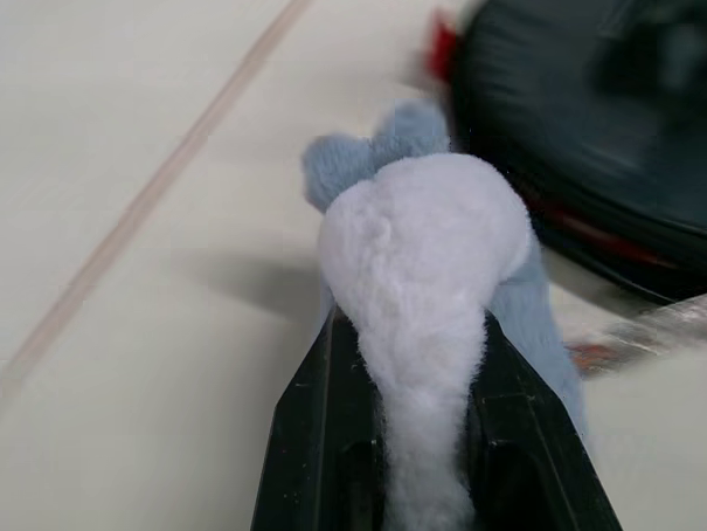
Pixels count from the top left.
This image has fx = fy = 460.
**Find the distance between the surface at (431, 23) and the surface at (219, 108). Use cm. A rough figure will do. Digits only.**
10

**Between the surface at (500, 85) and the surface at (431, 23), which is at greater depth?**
surface at (431, 23)

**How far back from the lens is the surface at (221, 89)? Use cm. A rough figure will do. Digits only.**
20

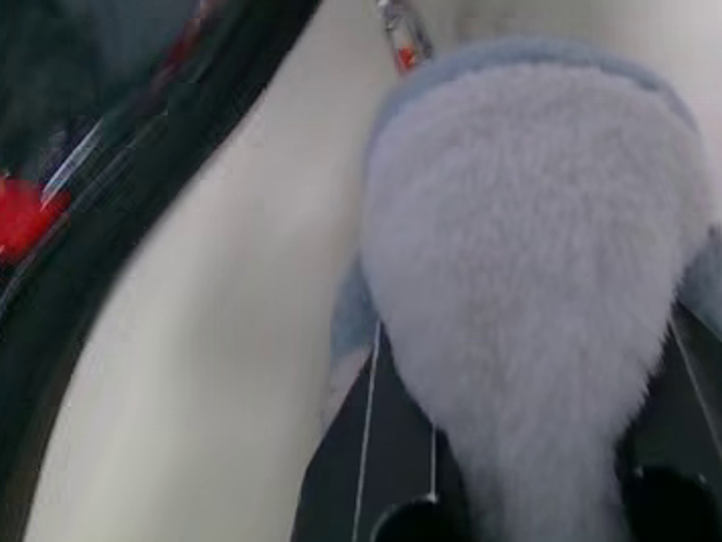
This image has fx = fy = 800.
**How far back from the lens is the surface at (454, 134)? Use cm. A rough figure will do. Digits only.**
7

